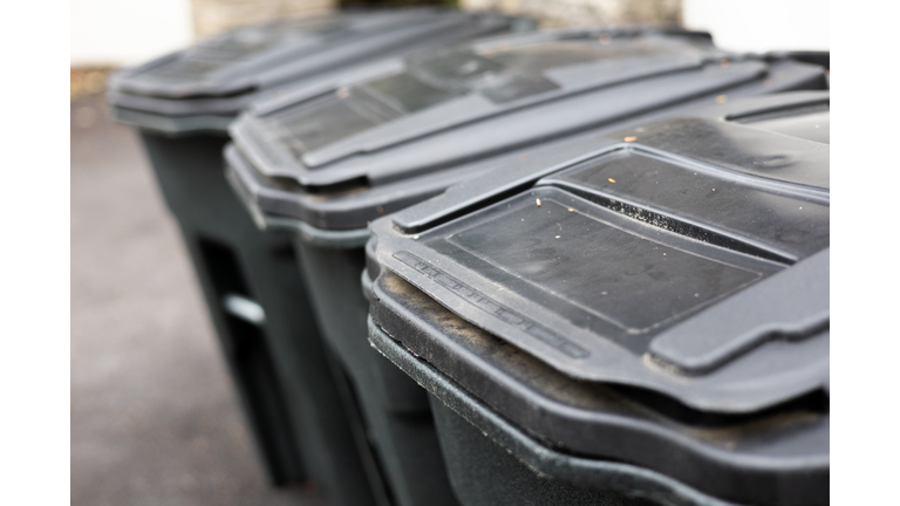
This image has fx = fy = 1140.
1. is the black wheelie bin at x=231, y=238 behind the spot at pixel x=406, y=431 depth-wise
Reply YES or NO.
YES
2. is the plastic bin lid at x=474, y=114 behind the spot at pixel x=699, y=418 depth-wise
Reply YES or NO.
YES
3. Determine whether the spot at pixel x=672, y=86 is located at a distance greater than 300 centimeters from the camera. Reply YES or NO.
NO
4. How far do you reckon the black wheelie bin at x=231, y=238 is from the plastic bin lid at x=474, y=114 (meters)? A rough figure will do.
About 0.60 meters
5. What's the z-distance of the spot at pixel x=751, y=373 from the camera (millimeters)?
About 821 millimeters
